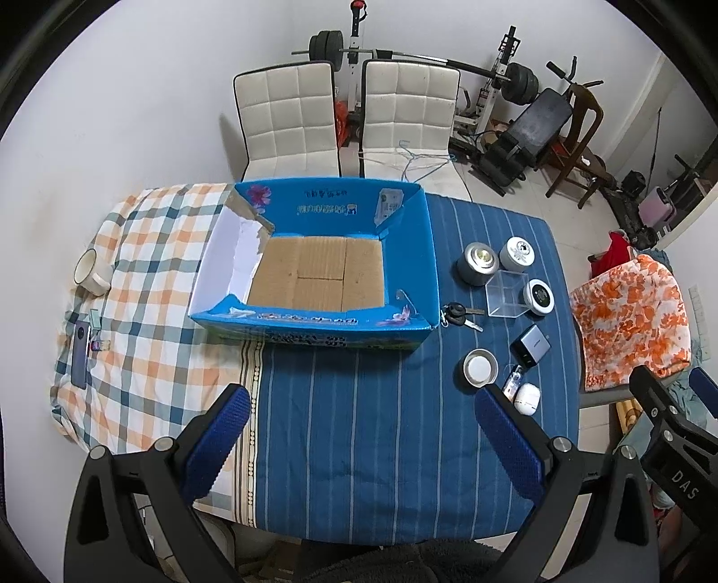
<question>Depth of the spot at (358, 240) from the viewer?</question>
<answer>0.505 metres</answer>
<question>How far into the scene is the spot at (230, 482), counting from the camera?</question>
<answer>0.337 metres</answer>
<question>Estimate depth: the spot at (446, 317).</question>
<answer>0.458 metres</answer>
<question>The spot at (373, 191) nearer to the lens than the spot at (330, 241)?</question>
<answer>Yes</answer>
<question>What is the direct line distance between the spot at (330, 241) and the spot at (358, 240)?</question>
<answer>0.052 metres</answer>
